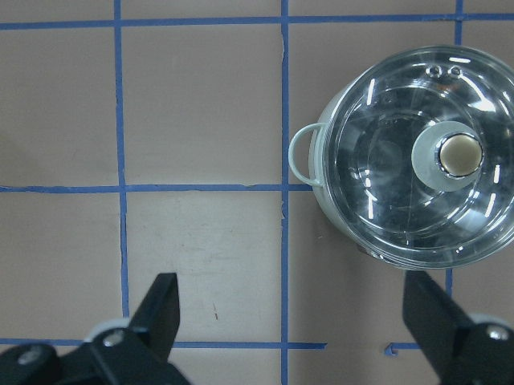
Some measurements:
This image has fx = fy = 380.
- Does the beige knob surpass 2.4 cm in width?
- Yes.
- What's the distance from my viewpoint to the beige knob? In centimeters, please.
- Approx. 33.5 cm.
